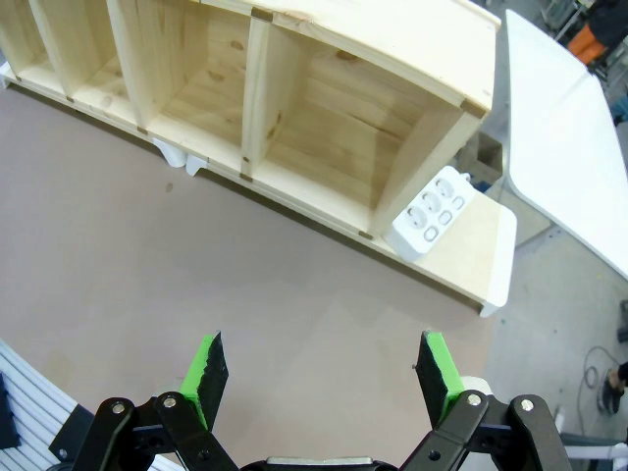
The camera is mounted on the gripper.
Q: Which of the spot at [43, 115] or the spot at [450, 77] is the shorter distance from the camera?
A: spot at [450, 77]
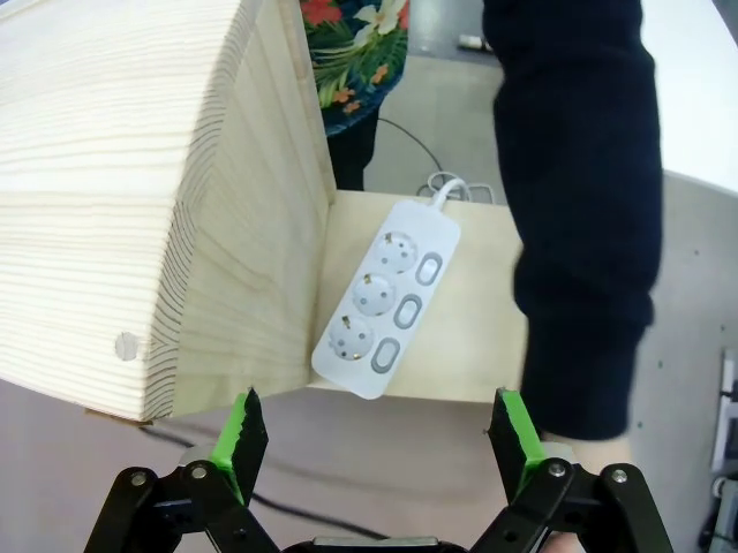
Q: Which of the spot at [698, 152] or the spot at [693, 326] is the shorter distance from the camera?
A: spot at [698, 152]
